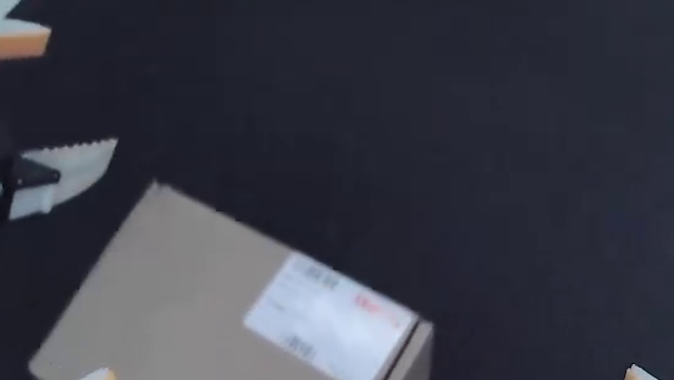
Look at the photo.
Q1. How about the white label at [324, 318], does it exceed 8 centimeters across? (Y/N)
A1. N.

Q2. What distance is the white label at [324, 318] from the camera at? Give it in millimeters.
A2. Approximately 315 millimeters.

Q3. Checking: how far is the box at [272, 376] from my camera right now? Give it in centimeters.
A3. Approximately 30.4 centimeters.

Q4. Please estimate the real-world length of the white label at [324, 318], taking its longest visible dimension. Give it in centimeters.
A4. Approximately 6.8 centimeters.

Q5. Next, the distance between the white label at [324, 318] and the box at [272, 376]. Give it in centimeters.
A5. Approximately 3.7 centimeters.

